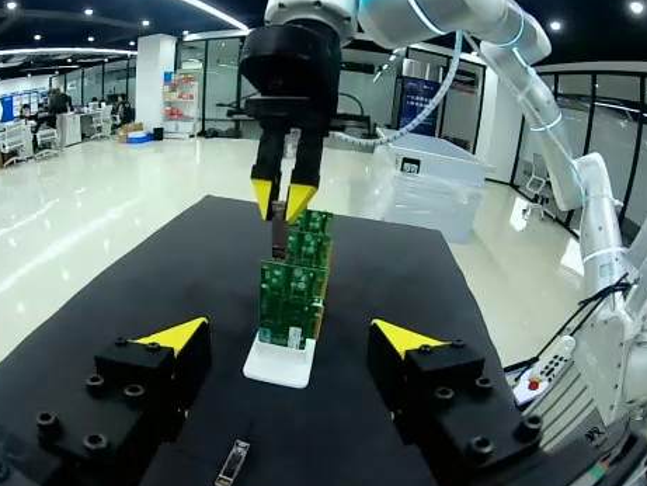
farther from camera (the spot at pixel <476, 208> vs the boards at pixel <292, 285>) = spot at pixel <476, 208>
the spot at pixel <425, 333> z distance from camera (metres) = 0.4
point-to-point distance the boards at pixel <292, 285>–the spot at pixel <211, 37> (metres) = 6.4
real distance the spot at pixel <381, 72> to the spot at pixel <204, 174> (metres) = 3.7
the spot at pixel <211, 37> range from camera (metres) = 4.6
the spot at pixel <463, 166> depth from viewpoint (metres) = 2.2
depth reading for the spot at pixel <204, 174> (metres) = 3.6
